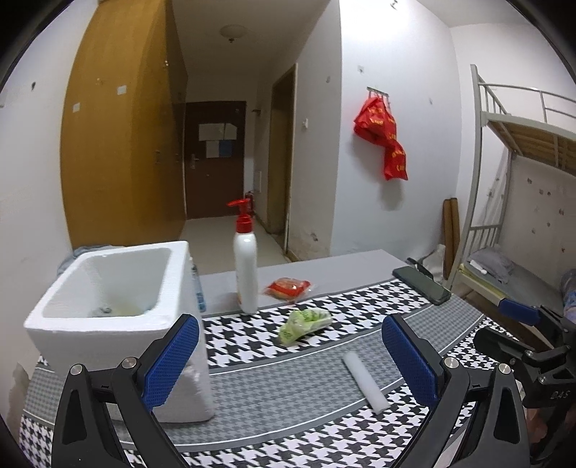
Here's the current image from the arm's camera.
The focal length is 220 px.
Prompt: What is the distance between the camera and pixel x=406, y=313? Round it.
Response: roughly 16 inches

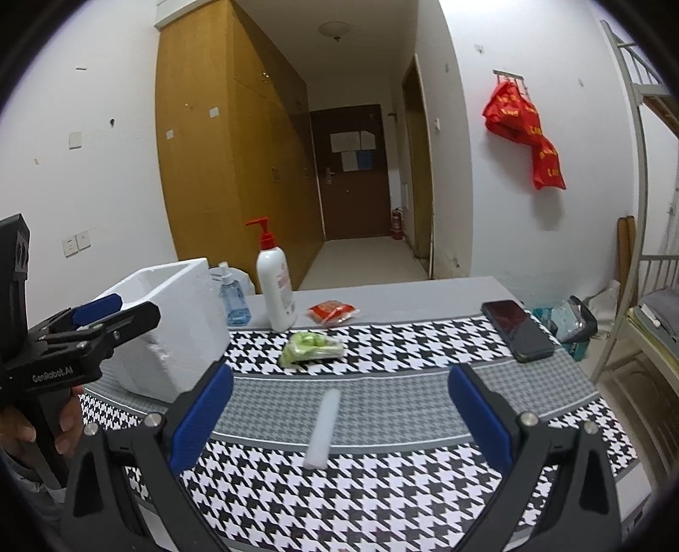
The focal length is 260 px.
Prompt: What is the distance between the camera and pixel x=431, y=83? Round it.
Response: roughly 51 inches

